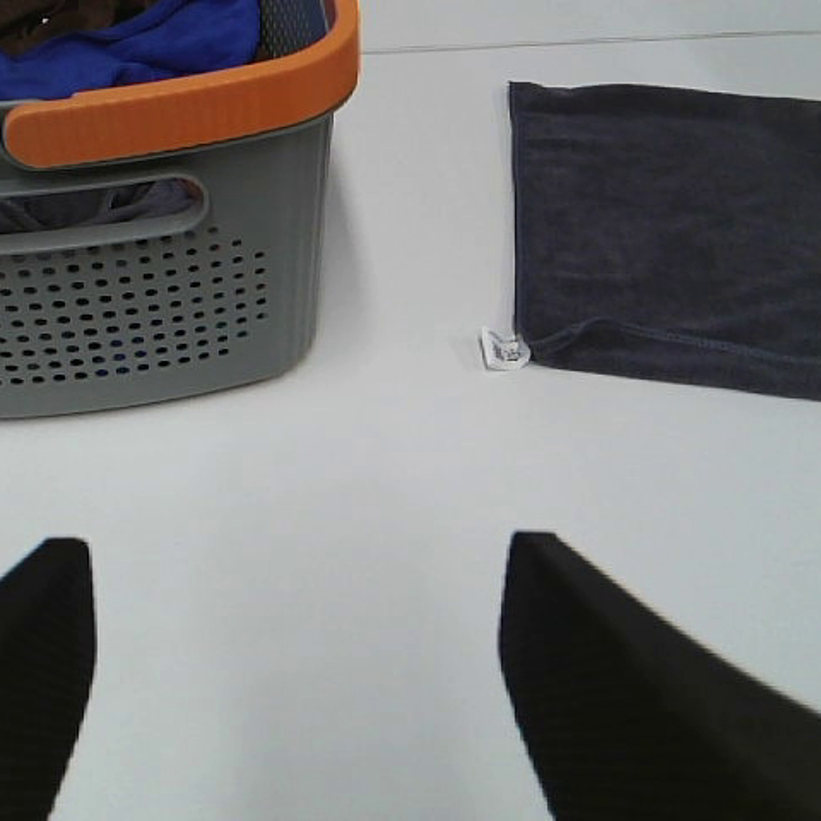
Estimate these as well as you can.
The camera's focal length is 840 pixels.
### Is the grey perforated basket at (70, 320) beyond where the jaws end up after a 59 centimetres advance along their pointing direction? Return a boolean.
false

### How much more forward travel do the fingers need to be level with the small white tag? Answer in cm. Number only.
34.6

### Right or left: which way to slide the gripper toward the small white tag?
right

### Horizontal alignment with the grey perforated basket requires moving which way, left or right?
left

